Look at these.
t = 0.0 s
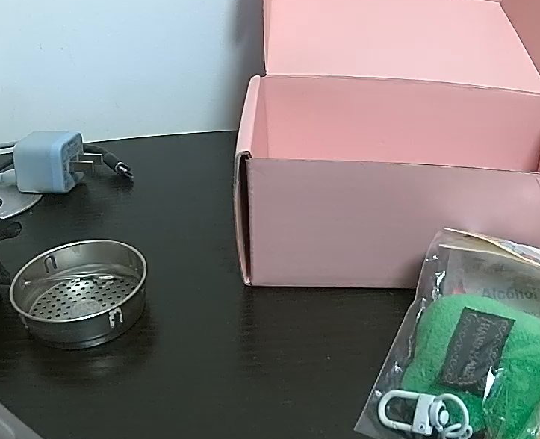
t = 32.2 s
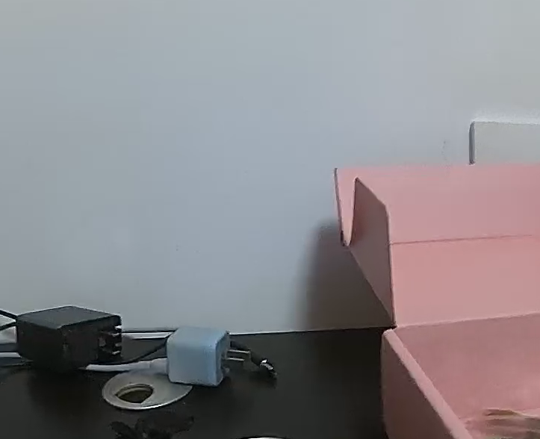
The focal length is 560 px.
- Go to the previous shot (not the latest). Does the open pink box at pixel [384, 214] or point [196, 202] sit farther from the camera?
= point [196, 202]
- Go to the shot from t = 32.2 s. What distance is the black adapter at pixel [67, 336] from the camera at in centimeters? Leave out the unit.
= 35.2
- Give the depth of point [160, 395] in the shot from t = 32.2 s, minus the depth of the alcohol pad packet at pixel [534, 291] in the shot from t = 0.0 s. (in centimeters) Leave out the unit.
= 16.6
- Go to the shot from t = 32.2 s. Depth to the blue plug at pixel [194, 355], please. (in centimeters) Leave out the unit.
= 33.0
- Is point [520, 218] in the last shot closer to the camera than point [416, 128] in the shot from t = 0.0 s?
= No
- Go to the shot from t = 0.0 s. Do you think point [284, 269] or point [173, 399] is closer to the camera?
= point [173, 399]
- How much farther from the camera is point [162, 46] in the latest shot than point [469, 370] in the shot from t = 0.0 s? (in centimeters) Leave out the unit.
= 27.0
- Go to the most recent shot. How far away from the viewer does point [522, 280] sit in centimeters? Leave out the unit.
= 32.3
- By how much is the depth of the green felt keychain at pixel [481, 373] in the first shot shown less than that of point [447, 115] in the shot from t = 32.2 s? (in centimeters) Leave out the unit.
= 27.5
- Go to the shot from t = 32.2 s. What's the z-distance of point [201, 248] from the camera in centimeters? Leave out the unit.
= 44.2
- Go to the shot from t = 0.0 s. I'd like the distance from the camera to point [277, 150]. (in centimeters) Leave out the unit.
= 31.7
